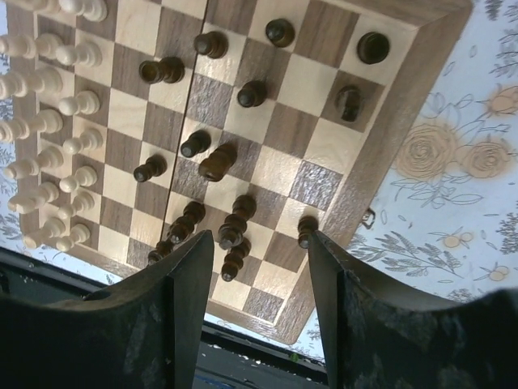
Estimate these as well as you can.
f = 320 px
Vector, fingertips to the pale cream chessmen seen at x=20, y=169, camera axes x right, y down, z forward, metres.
(-0.175, -0.040, 0.080)
